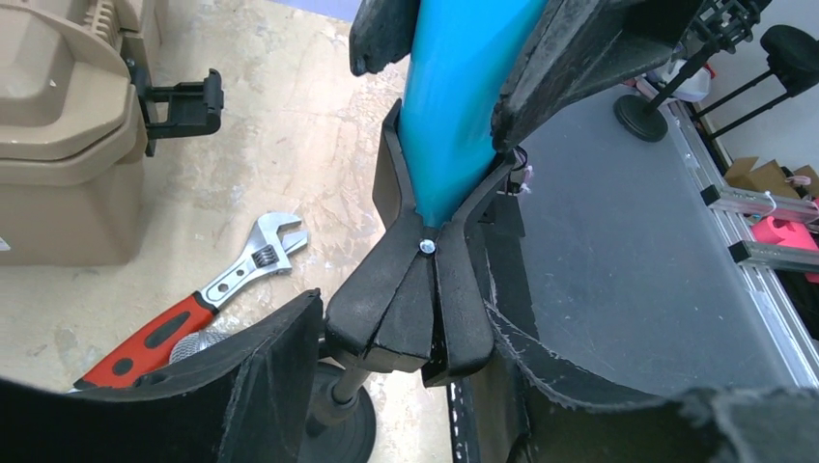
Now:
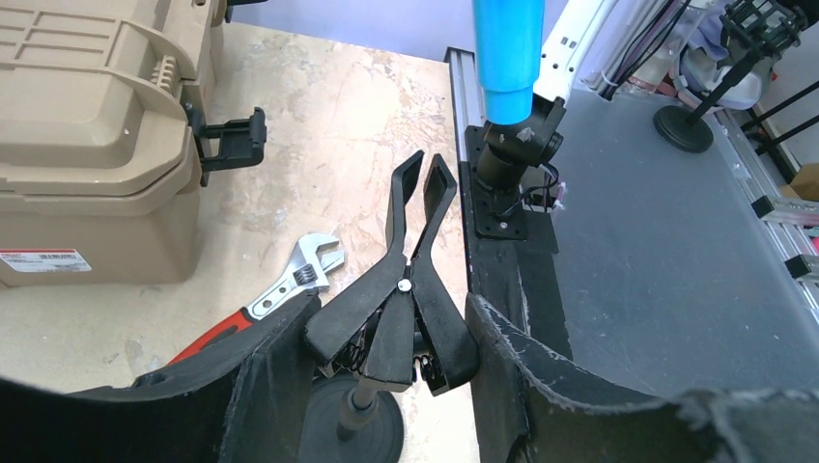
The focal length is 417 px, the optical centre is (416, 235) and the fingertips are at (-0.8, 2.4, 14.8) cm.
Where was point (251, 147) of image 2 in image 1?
[206, 112]
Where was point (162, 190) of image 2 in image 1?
[100, 157]
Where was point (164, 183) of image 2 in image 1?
[102, 149]
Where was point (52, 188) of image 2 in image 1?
out of view
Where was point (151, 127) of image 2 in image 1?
[84, 82]
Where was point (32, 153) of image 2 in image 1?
out of view
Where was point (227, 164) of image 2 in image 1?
[177, 131]
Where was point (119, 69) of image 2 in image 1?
[41, 8]
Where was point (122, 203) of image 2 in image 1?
[48, 169]
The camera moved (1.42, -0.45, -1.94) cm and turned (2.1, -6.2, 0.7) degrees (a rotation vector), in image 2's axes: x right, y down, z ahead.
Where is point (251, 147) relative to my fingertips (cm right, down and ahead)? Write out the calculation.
Match in image 1: (206, 112)
Lens distortion: small, but there's too little parallax to triangulate reliably
Estimated depth ≈ 34.9 cm
Right of the camera = (x − centre x) × depth ÷ focal length = (251 − 416) × 34.9 ÷ 417 = -13.8 cm
Down from the camera = (y − centre y) × depth ÷ focal length = (147 − 235) × 34.9 ÷ 417 = -7.4 cm
From the fingertips = (right, down, depth) − fingertips = (-13.8, -7.4, 34.9) − (-0.8, 2.4, 14.8) = (-13.0, -9.8, 20.1) cm
Is that point where the fingertips would close? no
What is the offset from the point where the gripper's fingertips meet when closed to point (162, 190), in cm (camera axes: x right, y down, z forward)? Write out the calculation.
Match in image 1: (100, 157)
Lens distortion: small
With the camera's turn undone = (100, 157) rotated by (-2.1, 6.2, -0.7) degrees = (167, 181)
Disparity in y = 181 − 190 = -9 px, too small to triangulate
Estimated depth ≈ 28.5 cm
Right of the camera = (x − centre x) × depth ÷ focal length = (162 − 416) × 28.5 ÷ 417 = -17.4 cm
Down from the camera = (y − centre y) × depth ÷ focal length = (190 − 235) × 28.5 ÷ 417 = -3.1 cm
From the fingertips = (right, down, depth) − fingertips = (-17.4, -3.1, 28.5) − (-0.8, 2.4, 14.8) = (-16.6, -5.5, 13.7) cm
Is that point where the fingertips would close? no
